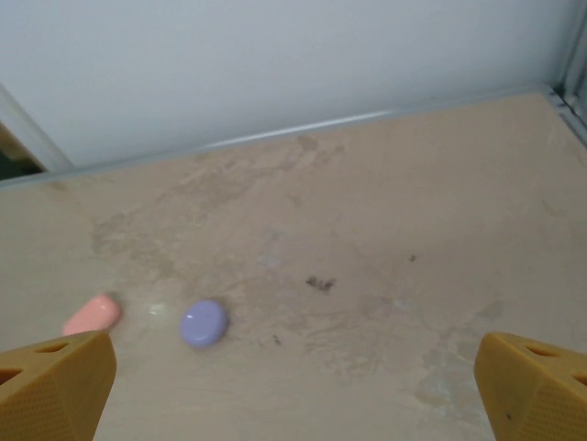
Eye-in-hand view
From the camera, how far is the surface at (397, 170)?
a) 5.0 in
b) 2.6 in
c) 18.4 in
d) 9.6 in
c)
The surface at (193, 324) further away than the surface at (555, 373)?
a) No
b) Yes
b)
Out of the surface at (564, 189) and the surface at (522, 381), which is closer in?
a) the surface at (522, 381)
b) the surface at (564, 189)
a)
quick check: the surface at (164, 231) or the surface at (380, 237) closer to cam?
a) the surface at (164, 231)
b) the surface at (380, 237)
b)
